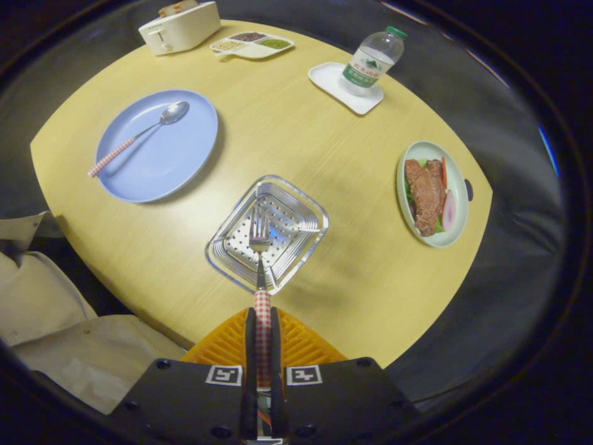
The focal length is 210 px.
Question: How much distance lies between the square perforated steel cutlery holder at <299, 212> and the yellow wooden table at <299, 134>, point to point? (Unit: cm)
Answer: The straight-line distance between the square perforated steel cutlery holder at <299, 212> and the yellow wooden table at <299, 134> is 14 cm.

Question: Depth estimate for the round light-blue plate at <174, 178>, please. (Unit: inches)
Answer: Along the camera's viewing axis, the round light-blue plate at <174, 178> is 10 in out.

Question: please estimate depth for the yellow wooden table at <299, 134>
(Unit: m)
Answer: The camera is separated from the yellow wooden table at <299, 134> by 0.29 m.

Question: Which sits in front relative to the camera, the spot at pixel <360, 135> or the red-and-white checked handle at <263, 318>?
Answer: In this photo, of the spot at pixel <360, 135> and the red-and-white checked handle at <263, 318>, the one closer to the camera is the red-and-white checked handle at <263, 318>.

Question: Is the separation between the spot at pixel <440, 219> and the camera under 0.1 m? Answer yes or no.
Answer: no

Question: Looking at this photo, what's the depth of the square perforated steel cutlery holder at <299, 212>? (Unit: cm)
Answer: Relative to the camera, the square perforated steel cutlery holder at <299, 212> sits at a depth of 27 cm.

